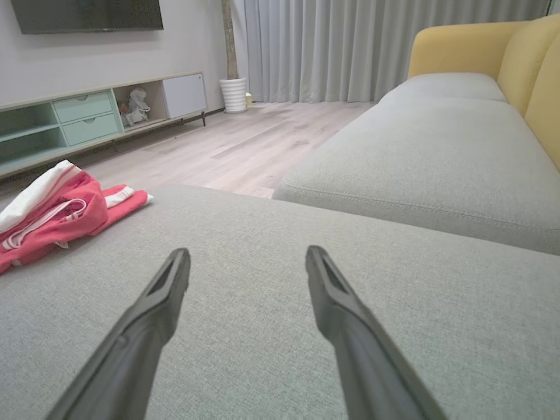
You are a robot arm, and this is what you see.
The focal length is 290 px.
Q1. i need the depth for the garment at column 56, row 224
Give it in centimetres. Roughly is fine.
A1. 35cm

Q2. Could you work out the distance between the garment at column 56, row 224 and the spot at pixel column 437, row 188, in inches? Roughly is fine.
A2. 25in

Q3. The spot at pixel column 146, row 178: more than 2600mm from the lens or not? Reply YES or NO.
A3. NO

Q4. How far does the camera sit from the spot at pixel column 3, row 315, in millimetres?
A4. 272mm

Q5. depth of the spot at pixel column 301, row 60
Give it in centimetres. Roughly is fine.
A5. 380cm

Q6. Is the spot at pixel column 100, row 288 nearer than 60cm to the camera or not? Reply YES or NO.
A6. YES

